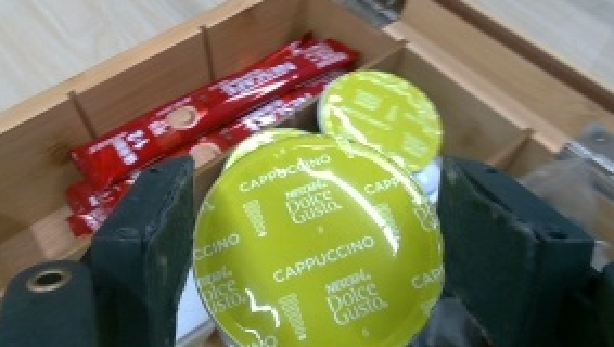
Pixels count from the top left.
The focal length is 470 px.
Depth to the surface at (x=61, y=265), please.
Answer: about 6.5 centimetres
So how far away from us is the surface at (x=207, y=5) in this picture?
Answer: about 35.1 centimetres
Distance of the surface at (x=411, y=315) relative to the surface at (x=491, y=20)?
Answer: about 17.1 centimetres
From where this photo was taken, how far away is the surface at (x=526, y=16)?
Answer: about 35.8 centimetres
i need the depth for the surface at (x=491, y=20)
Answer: about 21.4 centimetres
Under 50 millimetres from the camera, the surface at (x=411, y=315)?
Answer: no
